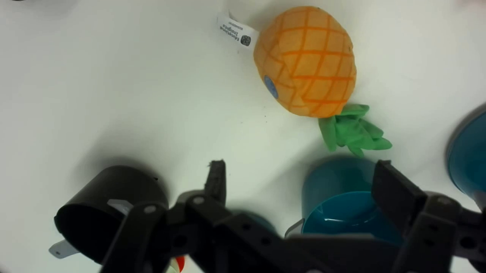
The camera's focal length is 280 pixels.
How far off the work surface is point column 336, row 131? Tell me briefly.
It's 0.030 m up.

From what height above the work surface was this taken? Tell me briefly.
It's 0.312 m up.

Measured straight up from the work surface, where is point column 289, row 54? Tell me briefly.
It's 0.091 m up.

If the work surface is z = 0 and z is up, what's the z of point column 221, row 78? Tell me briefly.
It's 0.000 m up.

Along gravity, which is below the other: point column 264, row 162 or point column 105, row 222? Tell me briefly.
It's point column 264, row 162.

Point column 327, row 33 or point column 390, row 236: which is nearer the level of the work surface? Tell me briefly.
It's point column 390, row 236.

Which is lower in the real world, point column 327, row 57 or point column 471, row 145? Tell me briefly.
It's point column 471, row 145.

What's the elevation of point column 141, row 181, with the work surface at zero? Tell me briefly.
It's 0.032 m up.

